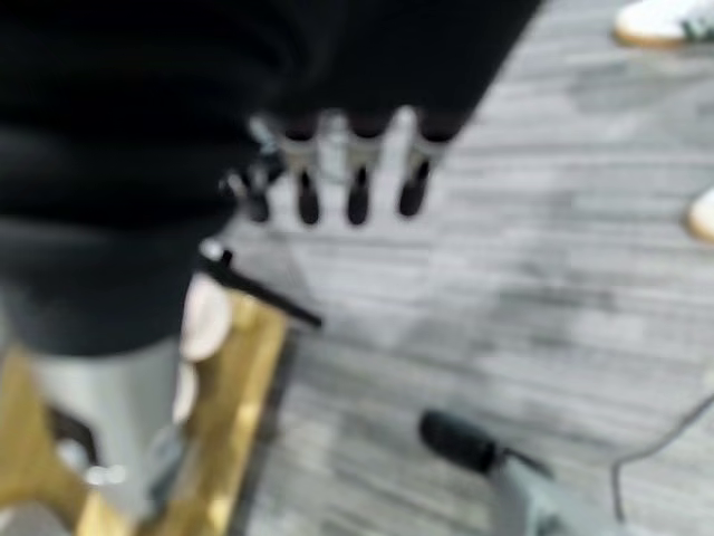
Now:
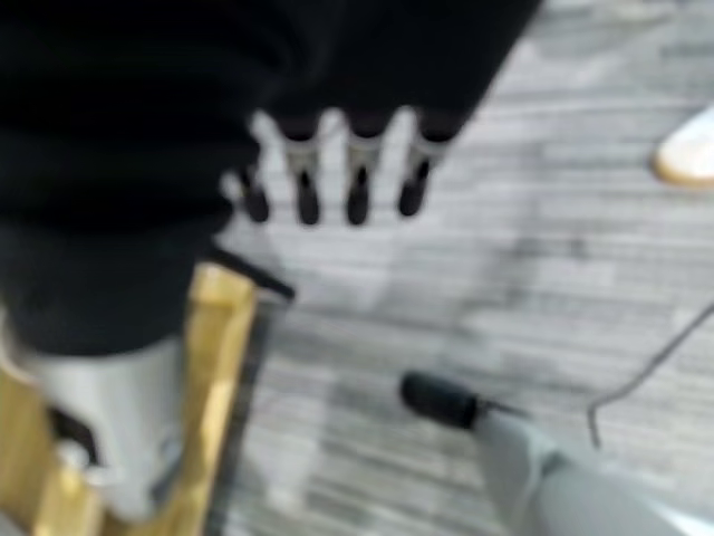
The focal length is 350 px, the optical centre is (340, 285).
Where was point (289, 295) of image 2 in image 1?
[316, 324]
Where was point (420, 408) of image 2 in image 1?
[437, 447]
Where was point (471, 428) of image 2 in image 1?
[487, 473]
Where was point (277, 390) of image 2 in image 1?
[299, 415]
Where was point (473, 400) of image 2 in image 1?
[491, 446]
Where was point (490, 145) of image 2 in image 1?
[519, 193]
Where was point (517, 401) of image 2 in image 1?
[537, 450]
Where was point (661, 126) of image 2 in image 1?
[695, 183]
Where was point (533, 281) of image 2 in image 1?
[558, 330]
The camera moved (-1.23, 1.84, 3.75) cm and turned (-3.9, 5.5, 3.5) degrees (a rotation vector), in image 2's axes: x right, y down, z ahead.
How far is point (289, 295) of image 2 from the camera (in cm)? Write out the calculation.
In image 1: (316, 324)
Lens distortion: small
With the camera's turn undone = (316, 324) rotated by (3.9, -5.5, -3.5) degrees = (284, 303)
Parallax in y = 303 - 295 = 8 px, too small to triangulate
Estimated depth ≈ 70.1 cm
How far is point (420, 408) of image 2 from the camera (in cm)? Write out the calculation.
In image 1: (437, 447)
Lens distortion: small
With the camera's turn undone = (437, 447) rotated by (3.9, -5.5, -3.5) degrees = (408, 411)
Parallax in x = 408 - 420 = -12 px
Pixels from centre = 408 - 340 = 68 px
Depth = (focal length · move right - pixels from centre · move ahead) / parallax = (350 · (-1.23) - 68 · 3.75) / (-12) = (-430.5 - 255) / (-12) = -685.5 / (-12) = 57.1 cm
